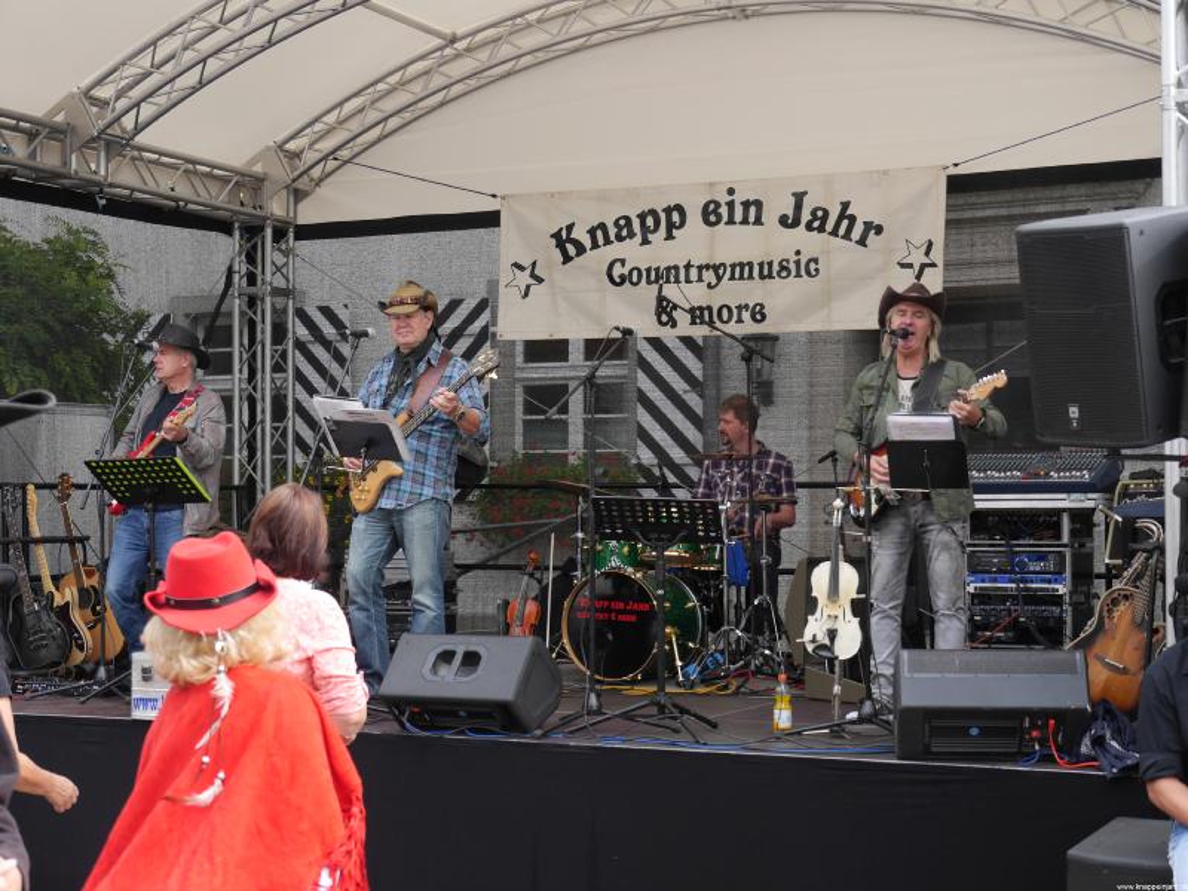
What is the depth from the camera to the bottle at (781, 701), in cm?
861.0
